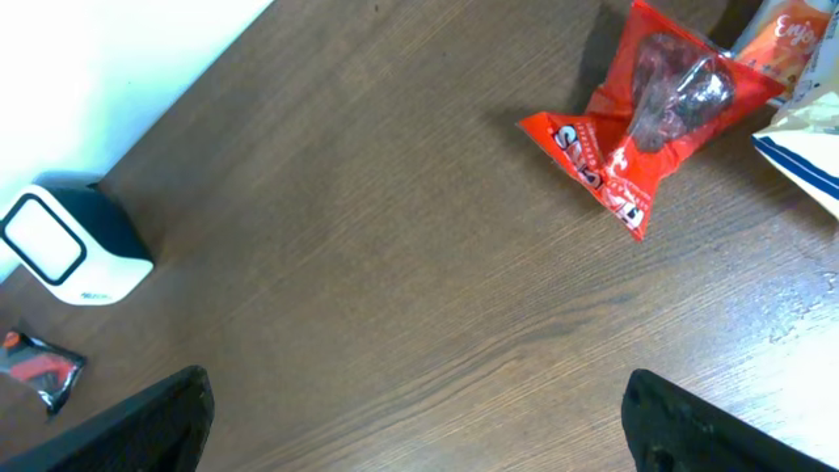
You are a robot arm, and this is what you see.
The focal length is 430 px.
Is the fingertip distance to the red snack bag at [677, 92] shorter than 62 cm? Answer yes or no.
yes

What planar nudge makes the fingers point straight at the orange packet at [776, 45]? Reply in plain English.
You'd go 22.9 cm to the right and 6.9 cm up.

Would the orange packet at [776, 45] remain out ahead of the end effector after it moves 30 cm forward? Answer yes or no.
no

